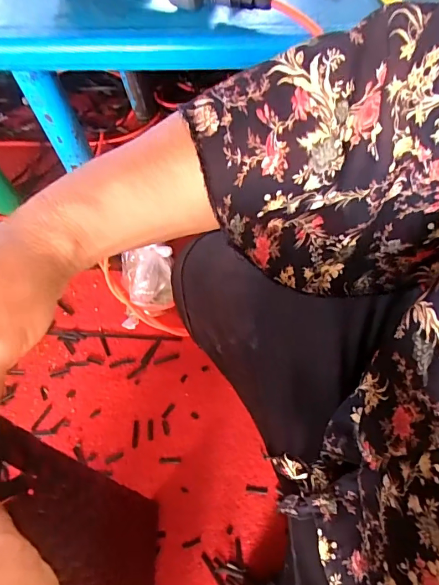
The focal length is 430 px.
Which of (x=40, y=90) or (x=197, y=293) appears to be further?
(x=40, y=90)

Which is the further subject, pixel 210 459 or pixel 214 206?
pixel 210 459

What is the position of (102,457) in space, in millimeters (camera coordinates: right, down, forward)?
(-223, 322, 802)

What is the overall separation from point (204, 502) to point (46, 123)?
71.6 centimetres

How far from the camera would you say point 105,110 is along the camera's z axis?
4.410ft

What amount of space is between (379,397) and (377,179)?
14.8cm

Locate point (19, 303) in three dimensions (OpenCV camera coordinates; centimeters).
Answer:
(-8.4, 0.6, 18.6)

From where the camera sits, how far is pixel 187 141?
0.744ft

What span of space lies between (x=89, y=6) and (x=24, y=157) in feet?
2.708

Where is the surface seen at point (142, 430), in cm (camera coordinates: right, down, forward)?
(-14.9, 27.7, 82.2)

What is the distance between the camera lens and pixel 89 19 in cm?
59.4

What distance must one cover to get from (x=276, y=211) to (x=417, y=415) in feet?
0.507

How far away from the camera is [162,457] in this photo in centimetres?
79.2

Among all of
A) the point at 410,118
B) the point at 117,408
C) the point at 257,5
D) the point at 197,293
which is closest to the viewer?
the point at 410,118

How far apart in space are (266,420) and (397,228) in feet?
0.670

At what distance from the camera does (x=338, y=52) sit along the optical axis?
0.228 meters

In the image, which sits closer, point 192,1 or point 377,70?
point 377,70

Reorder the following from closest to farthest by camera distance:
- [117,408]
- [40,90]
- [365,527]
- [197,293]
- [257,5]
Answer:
[365,527] < [197,293] < [257,5] < [40,90] < [117,408]

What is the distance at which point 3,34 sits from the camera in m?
0.599

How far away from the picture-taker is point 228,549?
69.7cm

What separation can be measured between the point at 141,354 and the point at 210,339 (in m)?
0.462

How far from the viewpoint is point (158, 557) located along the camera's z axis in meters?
0.698

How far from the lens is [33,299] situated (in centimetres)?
19.1
